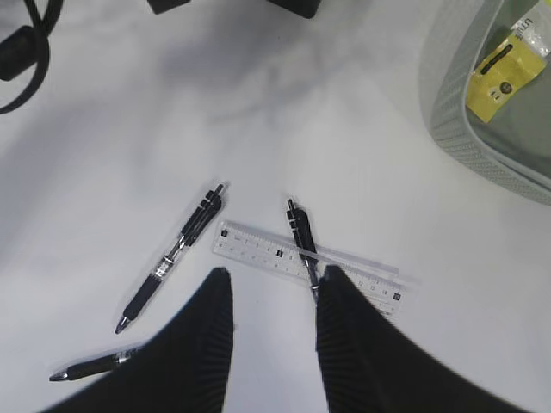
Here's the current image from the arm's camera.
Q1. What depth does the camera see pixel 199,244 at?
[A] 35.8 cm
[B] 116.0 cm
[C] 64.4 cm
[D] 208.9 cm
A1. [A]

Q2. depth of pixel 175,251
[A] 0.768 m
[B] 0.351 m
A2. [B]

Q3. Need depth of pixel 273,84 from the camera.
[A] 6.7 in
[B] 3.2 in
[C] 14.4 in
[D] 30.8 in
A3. [C]

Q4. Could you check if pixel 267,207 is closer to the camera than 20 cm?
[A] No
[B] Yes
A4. [A]

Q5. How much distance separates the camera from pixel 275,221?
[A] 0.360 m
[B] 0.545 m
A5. [A]

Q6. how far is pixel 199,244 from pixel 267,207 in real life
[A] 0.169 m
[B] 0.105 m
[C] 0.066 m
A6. [C]

